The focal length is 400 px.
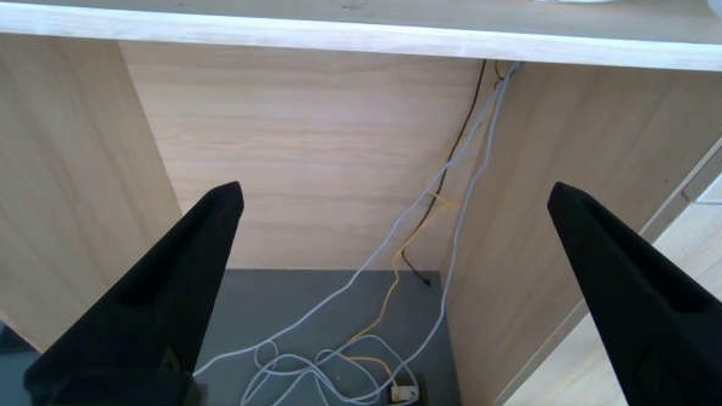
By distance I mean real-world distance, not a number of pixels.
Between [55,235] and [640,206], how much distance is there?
78.2 cm

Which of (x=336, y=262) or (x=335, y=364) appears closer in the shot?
(x=335, y=364)

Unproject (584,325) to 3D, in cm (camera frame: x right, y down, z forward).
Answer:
(31.3, 17.2, 55.5)

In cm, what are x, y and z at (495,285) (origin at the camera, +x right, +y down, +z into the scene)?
(28.2, 17.4, 83.6)

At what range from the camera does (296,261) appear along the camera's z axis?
3.998 feet

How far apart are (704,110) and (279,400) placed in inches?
40.06

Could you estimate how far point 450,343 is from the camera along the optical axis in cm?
110.6

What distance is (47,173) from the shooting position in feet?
1.953

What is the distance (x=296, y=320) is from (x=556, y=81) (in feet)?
2.865

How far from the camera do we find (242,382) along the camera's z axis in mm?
1033

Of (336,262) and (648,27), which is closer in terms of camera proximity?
(648,27)

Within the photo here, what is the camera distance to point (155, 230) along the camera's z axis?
911 millimetres

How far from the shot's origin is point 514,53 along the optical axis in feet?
0.847

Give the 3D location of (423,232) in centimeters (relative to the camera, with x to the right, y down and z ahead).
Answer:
(17.9, 8.6, 112.6)

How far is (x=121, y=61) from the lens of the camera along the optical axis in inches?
30.20

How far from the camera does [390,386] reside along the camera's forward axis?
103.3 cm

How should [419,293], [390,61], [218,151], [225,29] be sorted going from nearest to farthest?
[225,29] → [390,61] → [218,151] → [419,293]

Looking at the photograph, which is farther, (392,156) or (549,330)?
(392,156)

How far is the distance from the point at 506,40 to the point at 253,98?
66.9 cm

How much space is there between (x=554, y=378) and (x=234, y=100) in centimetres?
79.8

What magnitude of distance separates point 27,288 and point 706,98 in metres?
0.832

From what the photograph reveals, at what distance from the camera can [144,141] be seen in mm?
856

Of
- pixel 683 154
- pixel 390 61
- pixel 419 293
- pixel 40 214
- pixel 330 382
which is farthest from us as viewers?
pixel 419 293
